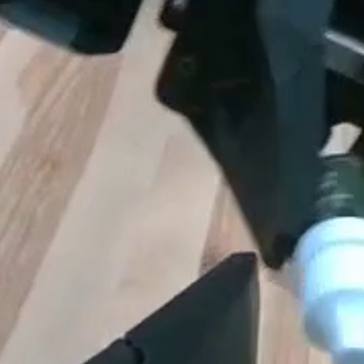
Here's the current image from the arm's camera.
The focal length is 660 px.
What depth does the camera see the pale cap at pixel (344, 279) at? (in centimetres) It's roughly 9.8 cm from the lens.
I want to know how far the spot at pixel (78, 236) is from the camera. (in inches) Roughly 16.4 in from the viewpoint.
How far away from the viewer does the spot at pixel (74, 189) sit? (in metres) Its depth is about 0.437 m.
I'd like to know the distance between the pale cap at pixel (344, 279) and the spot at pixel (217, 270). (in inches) Best guess: 0.7 in.
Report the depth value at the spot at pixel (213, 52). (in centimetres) It's roughly 16.4 cm from the lens.
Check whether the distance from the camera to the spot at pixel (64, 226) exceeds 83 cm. no
